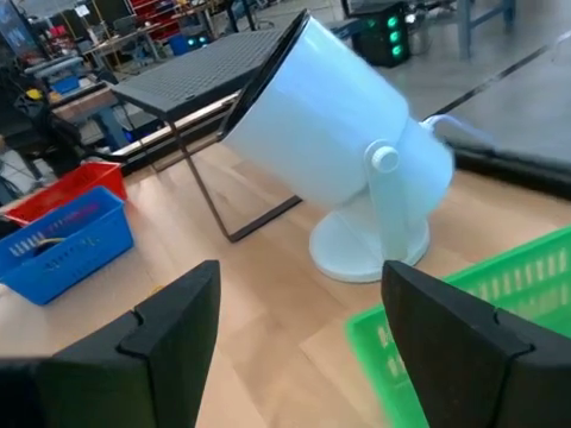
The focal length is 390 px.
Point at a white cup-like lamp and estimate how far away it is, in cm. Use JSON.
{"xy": [320, 124], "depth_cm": 23.3}
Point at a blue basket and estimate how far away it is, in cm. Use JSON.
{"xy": [13, 256], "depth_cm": 48.2}
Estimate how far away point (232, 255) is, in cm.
39.8
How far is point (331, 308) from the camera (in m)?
0.298
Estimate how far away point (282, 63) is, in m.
0.220
